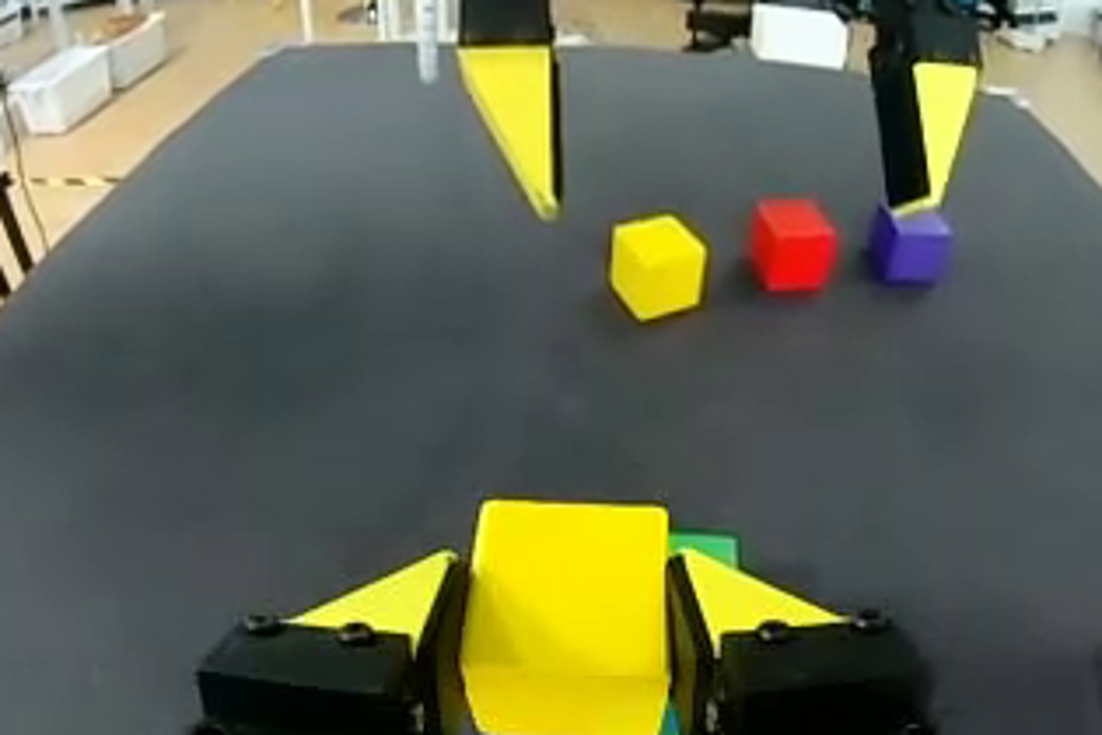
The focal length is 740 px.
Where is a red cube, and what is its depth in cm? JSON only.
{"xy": [792, 239], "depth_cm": 32.5}
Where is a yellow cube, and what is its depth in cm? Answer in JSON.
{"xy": [659, 264], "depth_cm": 30.7}
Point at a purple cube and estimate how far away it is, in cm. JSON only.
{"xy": [907, 246], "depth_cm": 33.8}
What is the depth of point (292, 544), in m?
0.218
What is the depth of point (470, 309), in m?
0.321
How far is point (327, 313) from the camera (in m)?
0.315
